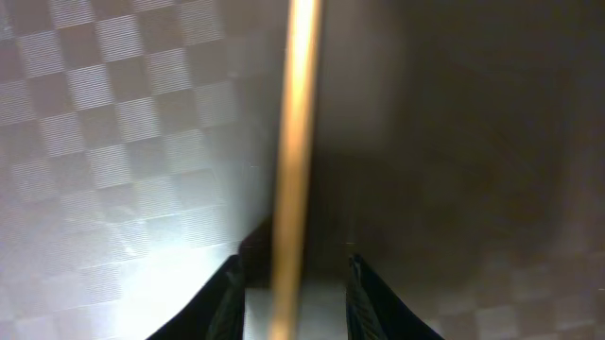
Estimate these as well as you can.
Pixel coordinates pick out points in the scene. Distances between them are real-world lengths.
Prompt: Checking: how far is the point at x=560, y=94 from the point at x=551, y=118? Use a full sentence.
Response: The point at x=560, y=94 and the point at x=551, y=118 sit about 0.8 centimetres from each other.

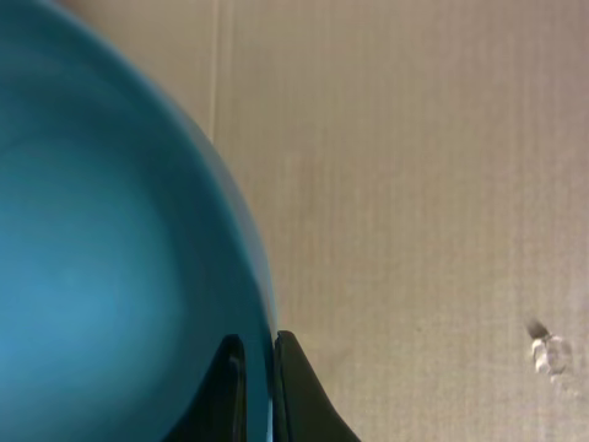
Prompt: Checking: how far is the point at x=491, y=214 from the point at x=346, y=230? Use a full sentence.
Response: The point at x=491, y=214 and the point at x=346, y=230 sit about 7.4 centimetres from each other.

